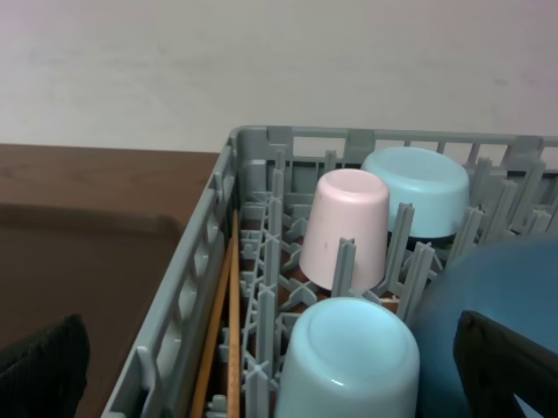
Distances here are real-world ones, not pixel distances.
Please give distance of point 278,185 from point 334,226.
5.1 in.

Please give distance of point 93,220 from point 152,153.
8.4 in.

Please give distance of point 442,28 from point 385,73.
3.5 in.

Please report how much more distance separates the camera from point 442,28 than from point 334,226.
8.6 in.

